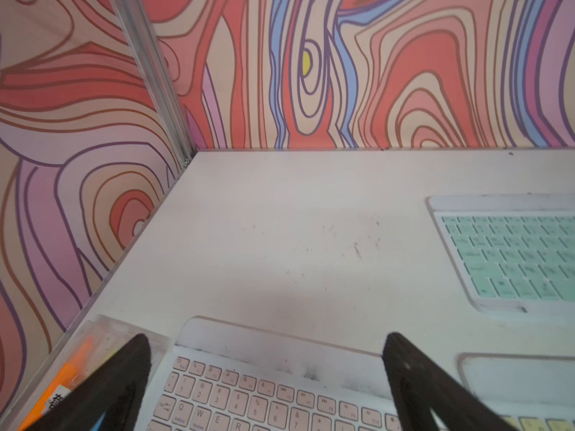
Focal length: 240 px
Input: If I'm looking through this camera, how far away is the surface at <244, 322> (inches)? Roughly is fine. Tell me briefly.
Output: In this image, the depth of the surface at <244, 322> is roughly 10 inches.
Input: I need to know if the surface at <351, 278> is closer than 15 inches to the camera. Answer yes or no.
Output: yes
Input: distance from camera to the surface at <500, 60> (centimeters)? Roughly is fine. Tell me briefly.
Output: The surface at <500, 60> appears at a camera distance of 37 centimeters.
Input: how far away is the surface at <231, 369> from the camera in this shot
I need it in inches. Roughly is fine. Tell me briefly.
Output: From the lens, the surface at <231, 369> is about 9 inches away.
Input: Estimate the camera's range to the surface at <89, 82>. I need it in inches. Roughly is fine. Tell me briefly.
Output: The surface at <89, 82> sits 12 inches from the camera.
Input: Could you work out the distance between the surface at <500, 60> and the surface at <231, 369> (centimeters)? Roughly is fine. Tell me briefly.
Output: distance from the surface at <500, 60> to the surface at <231, 369> is roughly 51 centimeters
